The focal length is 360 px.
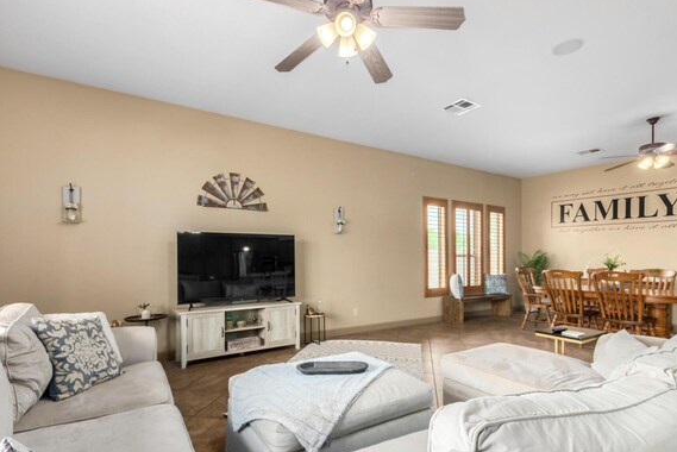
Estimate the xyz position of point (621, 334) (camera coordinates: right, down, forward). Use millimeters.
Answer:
(1678, 646, 2103)

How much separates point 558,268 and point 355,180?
467cm

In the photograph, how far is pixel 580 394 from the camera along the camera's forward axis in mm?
840

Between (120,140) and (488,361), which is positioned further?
(120,140)

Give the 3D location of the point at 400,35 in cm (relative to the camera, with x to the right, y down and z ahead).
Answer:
(46, -141, 267)

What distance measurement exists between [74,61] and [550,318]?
6466 millimetres

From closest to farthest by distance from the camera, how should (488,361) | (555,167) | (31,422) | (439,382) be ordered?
(31,422) → (488,361) → (439,382) → (555,167)

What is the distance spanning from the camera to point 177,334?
3.92 meters

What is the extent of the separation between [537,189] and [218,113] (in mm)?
6444

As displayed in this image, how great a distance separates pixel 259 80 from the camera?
135 inches

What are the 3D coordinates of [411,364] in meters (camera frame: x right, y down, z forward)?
(0.78, 1.49, 3.83)

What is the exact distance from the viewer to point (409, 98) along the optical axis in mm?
3790

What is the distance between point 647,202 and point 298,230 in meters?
5.79

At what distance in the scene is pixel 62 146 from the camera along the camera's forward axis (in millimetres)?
3517

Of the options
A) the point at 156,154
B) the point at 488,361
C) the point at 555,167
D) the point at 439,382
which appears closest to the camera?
the point at 488,361

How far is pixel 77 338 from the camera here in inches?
82.6

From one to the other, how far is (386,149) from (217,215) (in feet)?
9.33

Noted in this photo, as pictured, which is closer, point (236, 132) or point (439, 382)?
point (439, 382)

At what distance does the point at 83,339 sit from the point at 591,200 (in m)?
7.70

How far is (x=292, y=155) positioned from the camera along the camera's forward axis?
4.87 meters

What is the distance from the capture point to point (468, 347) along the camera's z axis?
14.8ft

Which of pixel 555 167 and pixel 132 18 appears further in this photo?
pixel 555 167

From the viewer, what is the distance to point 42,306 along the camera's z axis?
3.39 m
